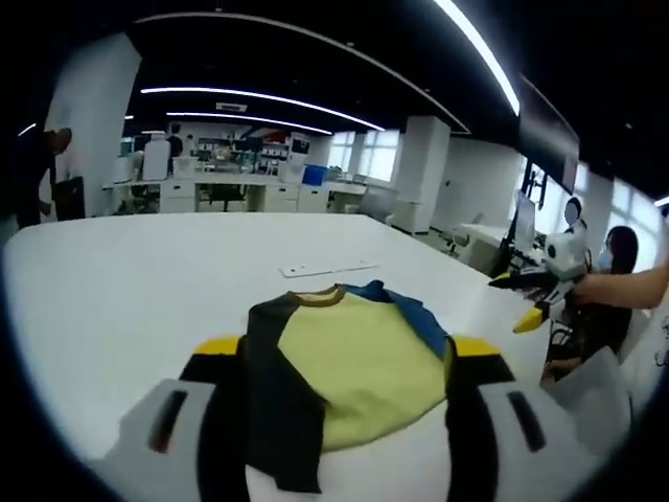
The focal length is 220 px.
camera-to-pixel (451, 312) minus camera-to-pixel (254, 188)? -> Looks like -215.0 centimetres.
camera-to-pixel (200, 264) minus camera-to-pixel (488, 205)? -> Looks like -381.6 centimetres.
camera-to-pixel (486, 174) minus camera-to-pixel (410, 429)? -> Looks like 404.7 centimetres.
